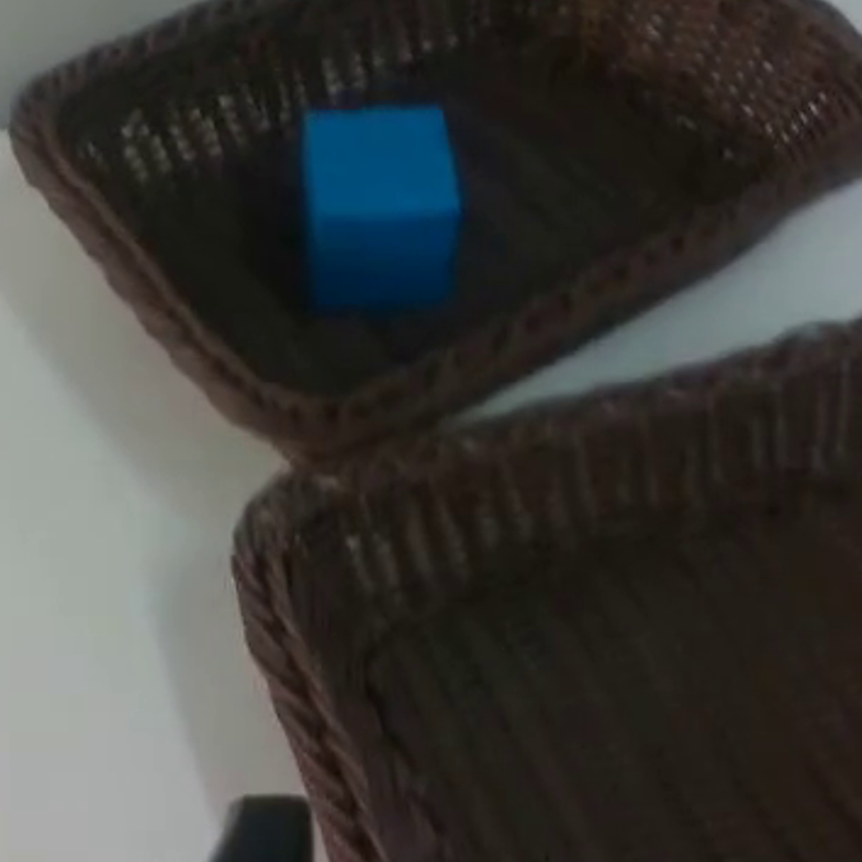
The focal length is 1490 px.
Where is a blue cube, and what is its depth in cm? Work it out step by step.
Pixel: (383, 198)
Endpoints: (377, 107), (388, 307)
Apparent size = √((388 - 377)² + (307 - 107)²) = 200 px
Physical size ≈ 6.9 cm
Depth = focal length · physical size / apparent size = 1490 · 6.9 / 200 = 51.4 cm
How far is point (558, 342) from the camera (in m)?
0.48
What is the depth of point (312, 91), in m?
0.58
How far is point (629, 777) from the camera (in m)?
0.45
